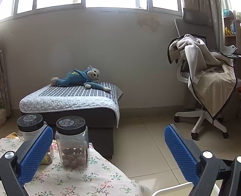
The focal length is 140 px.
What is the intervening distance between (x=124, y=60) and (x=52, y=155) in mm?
1018

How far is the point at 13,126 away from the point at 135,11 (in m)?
1.61

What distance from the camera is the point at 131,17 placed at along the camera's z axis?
1.12m

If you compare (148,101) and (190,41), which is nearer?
(190,41)

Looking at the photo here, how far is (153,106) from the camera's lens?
1419mm

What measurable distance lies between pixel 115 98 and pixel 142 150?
403 mm

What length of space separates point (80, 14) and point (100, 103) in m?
0.89

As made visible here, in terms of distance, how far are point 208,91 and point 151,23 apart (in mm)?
821

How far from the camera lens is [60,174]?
1.183 ft

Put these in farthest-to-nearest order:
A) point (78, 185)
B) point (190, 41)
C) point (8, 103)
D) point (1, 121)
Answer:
1. point (8, 103)
2. point (1, 121)
3. point (190, 41)
4. point (78, 185)

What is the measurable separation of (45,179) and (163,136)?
0.92 m

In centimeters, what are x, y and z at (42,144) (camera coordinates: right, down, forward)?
(-6.1, 3.8, 9.3)

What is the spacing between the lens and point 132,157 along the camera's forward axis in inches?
32.27

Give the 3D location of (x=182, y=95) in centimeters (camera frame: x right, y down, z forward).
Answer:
(69.5, -1.4, 144.0)

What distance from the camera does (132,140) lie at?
3.305 feet

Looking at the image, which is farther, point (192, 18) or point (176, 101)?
point (176, 101)

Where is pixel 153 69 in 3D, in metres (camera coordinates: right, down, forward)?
(0.325, -0.268, 1.301)

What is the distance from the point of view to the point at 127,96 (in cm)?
134.0

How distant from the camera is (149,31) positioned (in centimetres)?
118.4

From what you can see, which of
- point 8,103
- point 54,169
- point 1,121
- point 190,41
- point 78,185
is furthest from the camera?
point 8,103

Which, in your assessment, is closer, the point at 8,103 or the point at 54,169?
the point at 54,169

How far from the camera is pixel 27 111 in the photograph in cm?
64.1

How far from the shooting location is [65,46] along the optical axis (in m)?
1.11
